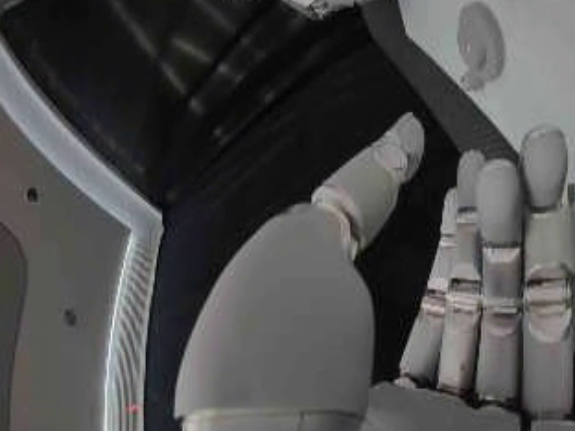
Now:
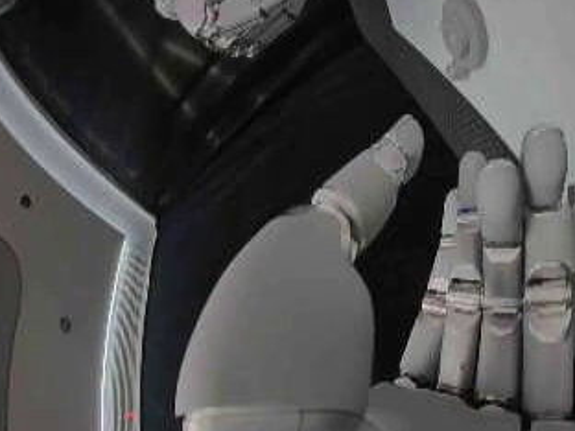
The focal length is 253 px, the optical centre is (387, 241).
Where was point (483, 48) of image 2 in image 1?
[500, 61]
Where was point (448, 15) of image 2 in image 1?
[464, 26]
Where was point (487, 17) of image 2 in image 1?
[505, 30]
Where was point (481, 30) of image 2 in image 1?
[499, 43]
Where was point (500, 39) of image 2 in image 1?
[517, 53]
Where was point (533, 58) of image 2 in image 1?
[550, 73]
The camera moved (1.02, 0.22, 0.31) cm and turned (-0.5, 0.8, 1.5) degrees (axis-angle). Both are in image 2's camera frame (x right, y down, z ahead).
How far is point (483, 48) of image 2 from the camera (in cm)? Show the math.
Match in image 1: (500, 61)
Lens distortion: too large to triangulate
Depth ≈ 18.7 cm
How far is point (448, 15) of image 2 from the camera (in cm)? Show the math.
Match in image 1: (464, 26)
Lens distortion: too large to triangulate
Depth ≈ 19.5 cm
